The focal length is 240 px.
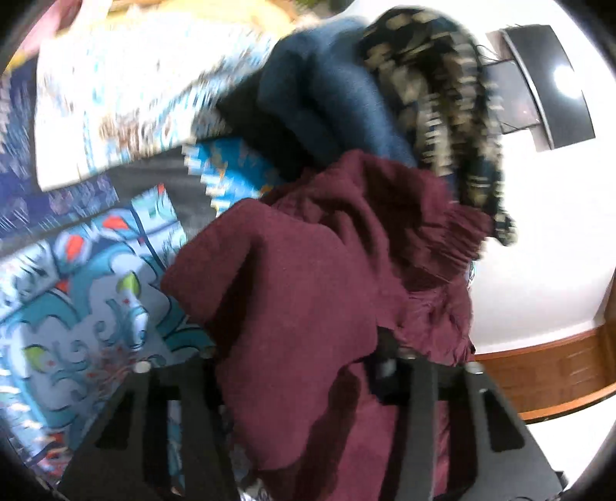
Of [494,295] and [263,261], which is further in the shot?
[494,295]

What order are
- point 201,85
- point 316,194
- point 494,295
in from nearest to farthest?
point 316,194 → point 201,85 → point 494,295

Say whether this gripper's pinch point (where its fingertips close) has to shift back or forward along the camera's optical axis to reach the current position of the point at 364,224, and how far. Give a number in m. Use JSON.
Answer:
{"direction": "back", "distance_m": 0.033}

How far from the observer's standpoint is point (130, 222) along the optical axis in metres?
0.12

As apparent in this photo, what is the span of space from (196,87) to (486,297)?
2.08 metres

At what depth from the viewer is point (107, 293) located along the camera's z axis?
0.09 metres

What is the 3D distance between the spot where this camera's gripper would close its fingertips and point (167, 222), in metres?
0.11

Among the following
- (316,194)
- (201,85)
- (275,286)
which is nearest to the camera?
(275,286)

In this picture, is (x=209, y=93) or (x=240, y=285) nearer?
(x=240, y=285)

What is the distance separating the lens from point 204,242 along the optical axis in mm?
64

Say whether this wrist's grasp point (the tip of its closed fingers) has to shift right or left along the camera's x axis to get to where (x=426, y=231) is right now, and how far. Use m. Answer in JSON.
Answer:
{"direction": "right", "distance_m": 0.056}

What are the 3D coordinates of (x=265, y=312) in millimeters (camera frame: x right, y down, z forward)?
(-12, 18, 64)

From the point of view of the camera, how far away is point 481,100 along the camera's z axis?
8.2 cm

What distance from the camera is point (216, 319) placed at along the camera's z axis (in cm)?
6.6

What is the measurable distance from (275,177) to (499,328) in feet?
7.67

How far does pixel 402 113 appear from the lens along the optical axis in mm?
107

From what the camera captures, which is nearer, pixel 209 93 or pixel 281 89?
pixel 281 89

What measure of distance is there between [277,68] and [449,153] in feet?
0.36

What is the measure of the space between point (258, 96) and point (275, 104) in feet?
0.05

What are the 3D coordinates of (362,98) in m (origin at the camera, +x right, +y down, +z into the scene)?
(0.028, -0.078, 0.103)

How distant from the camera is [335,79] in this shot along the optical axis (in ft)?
0.32

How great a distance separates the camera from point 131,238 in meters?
0.12

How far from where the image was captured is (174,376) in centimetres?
6.2

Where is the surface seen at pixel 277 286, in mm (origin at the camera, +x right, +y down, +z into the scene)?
(-9, 11, 65)

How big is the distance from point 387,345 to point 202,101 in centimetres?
21.1

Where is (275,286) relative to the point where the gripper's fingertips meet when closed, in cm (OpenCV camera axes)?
(-0.9, -2.4, -6.5)

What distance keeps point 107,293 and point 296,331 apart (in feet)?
0.35
